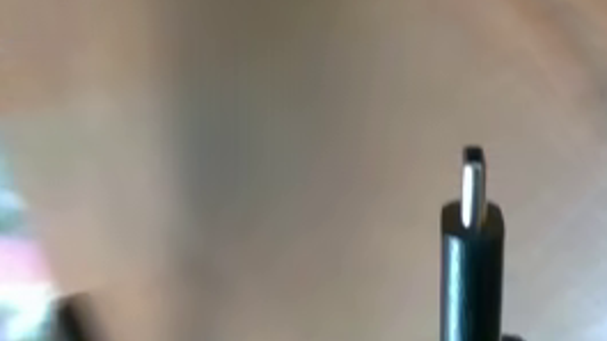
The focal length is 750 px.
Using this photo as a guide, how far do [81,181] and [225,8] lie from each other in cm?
26.4

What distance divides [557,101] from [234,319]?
219 mm

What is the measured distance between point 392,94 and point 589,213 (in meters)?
0.08

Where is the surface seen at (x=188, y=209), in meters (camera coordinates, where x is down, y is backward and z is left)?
(0.019, -0.374, 0.052)

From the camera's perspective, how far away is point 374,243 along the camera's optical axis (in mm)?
240

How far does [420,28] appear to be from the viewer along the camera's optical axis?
0.20 metres

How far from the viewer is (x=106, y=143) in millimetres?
476

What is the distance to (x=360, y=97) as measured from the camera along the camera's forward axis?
235 mm

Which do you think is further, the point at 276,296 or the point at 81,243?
the point at 81,243

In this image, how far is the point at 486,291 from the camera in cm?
7.7

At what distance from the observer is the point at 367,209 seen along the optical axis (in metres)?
0.24

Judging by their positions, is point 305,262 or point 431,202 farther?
point 305,262

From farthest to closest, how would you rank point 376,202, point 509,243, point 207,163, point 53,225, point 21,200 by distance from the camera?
point 21,200, point 53,225, point 207,163, point 376,202, point 509,243

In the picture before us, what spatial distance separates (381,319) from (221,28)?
0.461ft

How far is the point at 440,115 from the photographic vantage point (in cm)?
20.2

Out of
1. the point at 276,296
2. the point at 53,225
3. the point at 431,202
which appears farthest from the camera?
the point at 53,225

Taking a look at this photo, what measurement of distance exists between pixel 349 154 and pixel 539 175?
83 mm

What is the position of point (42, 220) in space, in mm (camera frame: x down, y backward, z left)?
(41, -655, 206)

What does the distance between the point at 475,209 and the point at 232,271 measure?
271 millimetres

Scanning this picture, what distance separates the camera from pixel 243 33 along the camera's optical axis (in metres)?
0.30

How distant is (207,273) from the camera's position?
36.9 centimetres

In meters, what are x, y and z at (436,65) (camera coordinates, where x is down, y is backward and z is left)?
(-0.029, -0.200, -0.036)

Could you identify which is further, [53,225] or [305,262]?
[53,225]
